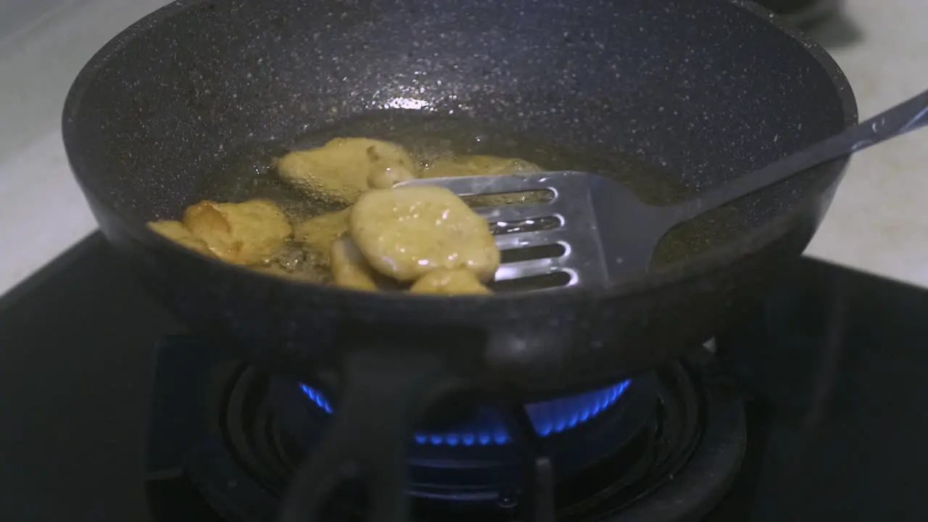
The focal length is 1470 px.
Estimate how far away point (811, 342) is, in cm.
57.7
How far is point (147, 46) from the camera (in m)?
0.56
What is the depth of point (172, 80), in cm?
57.8
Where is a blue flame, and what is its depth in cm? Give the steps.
Pixel: (493, 420)
Endpoints: (315, 403), (623, 392)
Apparent size = sqrt((623 - 315)^2 + (403 - 392)^2) = 308 px
Actual size ≈ 10.4 cm
Distance from the camera = focal length * actual size / apparent size = 1470 * 10.4 / 308 = 49.6 cm
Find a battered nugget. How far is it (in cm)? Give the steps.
Pixel: (420, 233)
Endpoints: (350, 218), (499, 250)
Apparent size = sqrt((499 - 350)^2 + (250 - 218)^2) = 152 px
Actual size ≈ 5.2 cm
Distance from the camera = focal length * actual size / apparent size = 1470 * 5.2 / 152 = 50.3 cm
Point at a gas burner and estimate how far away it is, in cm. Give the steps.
Pixel: (449, 445)
Endpoints: (152, 440), (742, 454)
Apparent size = sqrt((742 - 152)^2 + (454 - 440)^2) = 590 px
Actual size ≈ 20.3 cm
Distance from the camera = focal length * actual size / apparent size = 1470 * 20.3 / 590 = 50.6 cm
